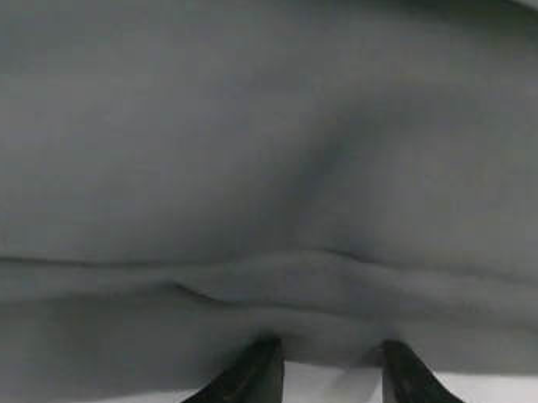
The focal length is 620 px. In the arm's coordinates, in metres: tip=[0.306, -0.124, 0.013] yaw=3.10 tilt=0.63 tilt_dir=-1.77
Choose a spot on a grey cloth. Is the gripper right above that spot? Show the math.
Grey cloth: at (158, 134)
Spot straight below the gripper: (329, 351)
Gap right in the image ≈ -0.035 m
Gap up in the image ≈ 0.053 m
Image right, in the arm's axes = (cos(yaw), sin(yaw)) = (cos(3.10), sin(3.10)) = (-0.999, 0.042)
Image up, in the arm's axes = (-sin(yaw), cos(yaw)) = (-0.042, -0.999)
Move = gap right × image right + gap up × image up = -0.035 × (-0.999, 0.042) + 0.053 × (-0.042, -0.999) = (0.033, -0.054) m
Goal = tip + move = (0.306, -0.124) + (0.033, -0.054) = (0.339, -0.178) m
Length of the move = √(0.033² + (-0.054)²) = 0.063 m
Lined up (within 0.02 m)? 0.063 ≥ 0.02, so no
